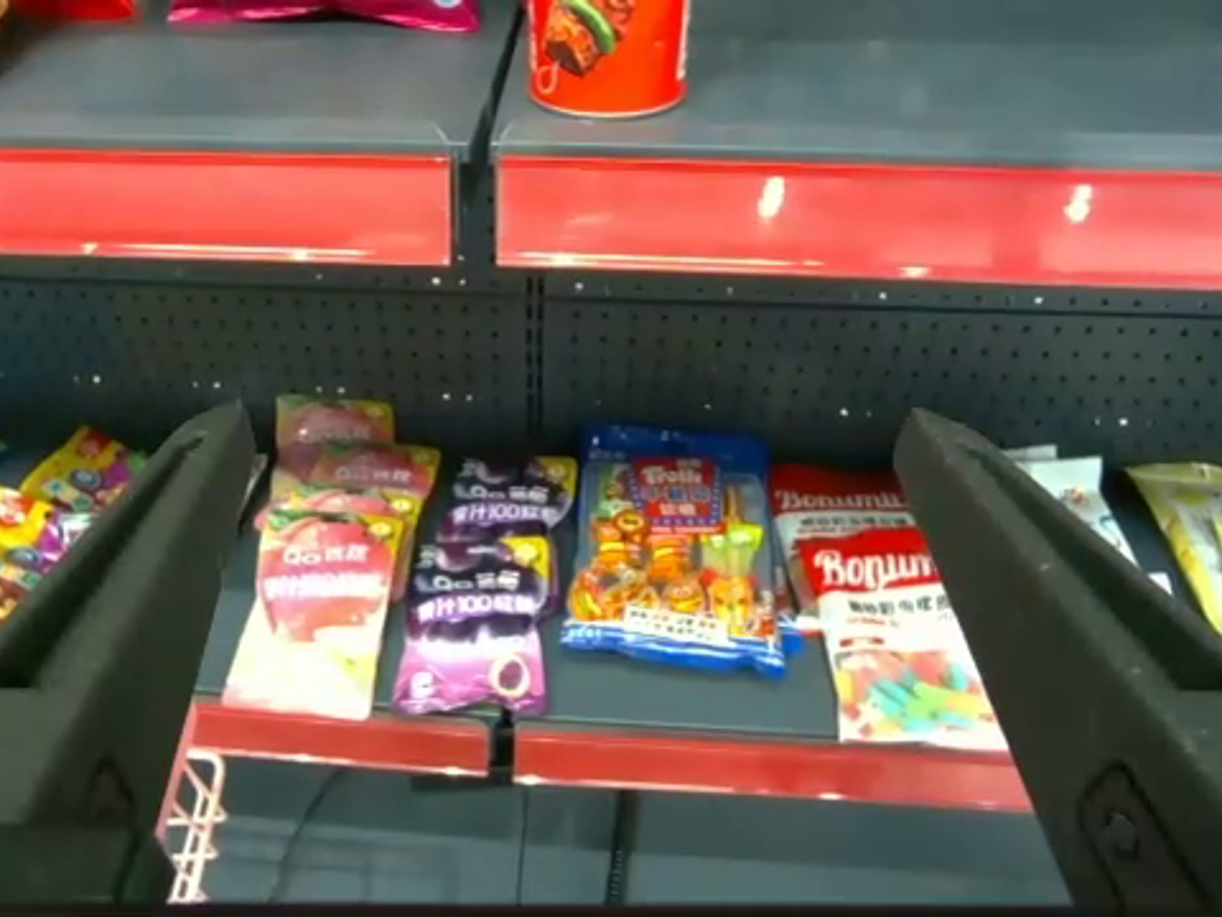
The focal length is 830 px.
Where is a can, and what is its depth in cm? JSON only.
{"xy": [607, 42], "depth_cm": 31.1}
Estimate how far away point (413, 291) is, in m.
0.677
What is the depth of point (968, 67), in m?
0.350
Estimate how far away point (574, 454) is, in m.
0.781
